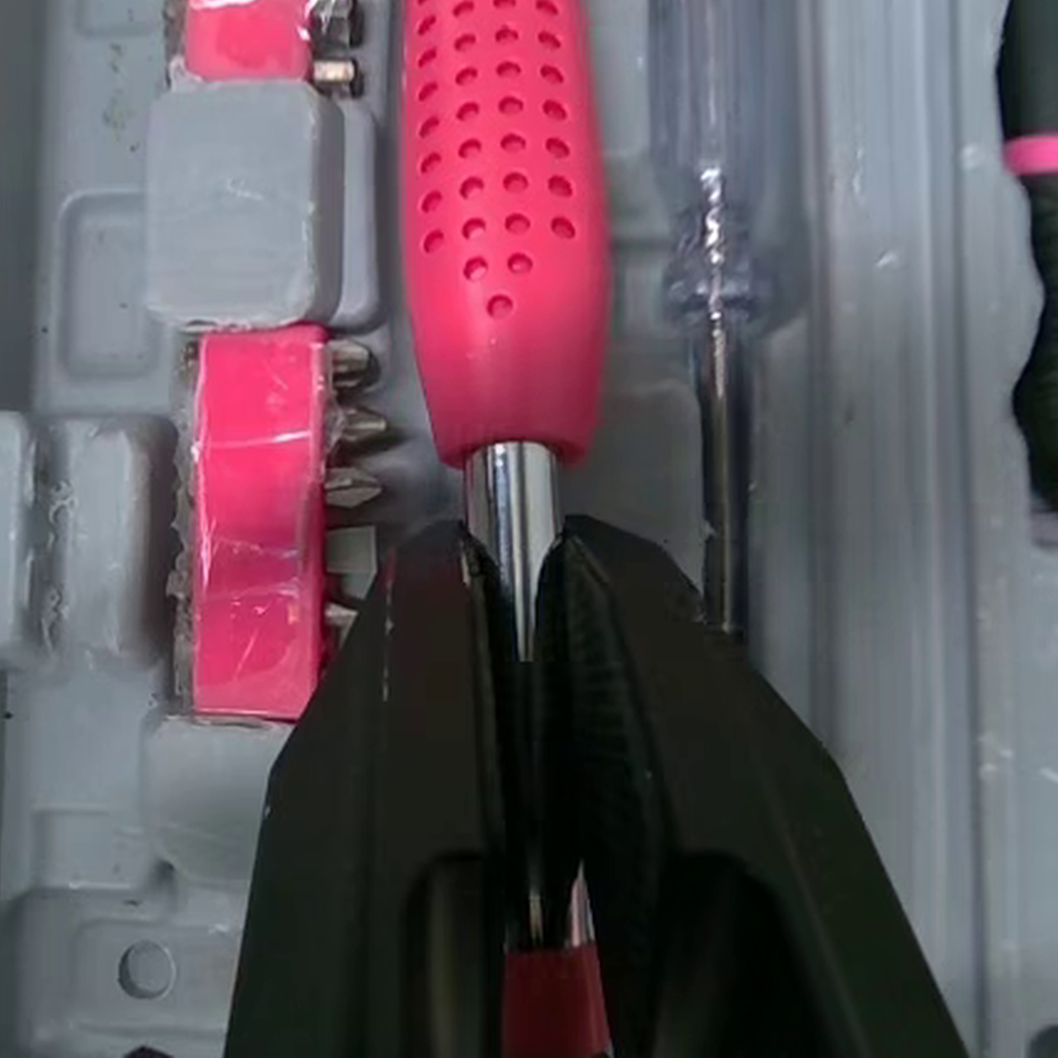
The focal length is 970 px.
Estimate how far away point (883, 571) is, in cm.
10.8
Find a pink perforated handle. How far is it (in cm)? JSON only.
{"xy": [499, 169], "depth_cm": 10.3}
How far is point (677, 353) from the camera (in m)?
0.117
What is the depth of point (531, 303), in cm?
10.1
